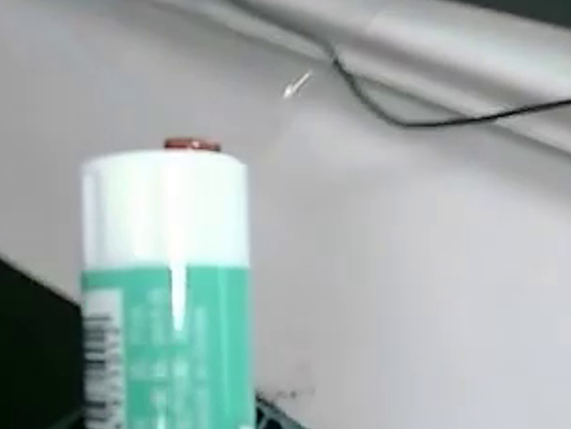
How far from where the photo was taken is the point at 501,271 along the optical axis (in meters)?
0.409

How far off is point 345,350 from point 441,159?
0.138 m

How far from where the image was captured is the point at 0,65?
0.551 m

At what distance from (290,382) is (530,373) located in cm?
15.1

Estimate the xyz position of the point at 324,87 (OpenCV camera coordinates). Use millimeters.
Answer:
(18, -60, 416)

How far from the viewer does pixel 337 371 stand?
495 mm

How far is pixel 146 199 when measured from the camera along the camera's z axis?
0.105m

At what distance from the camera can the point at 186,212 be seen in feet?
0.346

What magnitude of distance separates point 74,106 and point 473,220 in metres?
0.259

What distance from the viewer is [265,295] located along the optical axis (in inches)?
19.78

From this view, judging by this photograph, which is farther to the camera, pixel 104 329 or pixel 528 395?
pixel 528 395

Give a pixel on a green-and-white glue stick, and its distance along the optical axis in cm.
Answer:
[163, 303], 10.3 cm

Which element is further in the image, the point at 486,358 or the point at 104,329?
the point at 486,358

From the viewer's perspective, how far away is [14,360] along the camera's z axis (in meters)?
0.578

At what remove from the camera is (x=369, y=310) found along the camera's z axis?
18.28 inches

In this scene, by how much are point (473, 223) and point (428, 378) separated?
101 mm

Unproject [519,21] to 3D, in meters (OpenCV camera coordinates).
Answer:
(0.094, -0.078, 0.366)

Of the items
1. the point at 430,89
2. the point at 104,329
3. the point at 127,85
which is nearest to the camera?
the point at 104,329
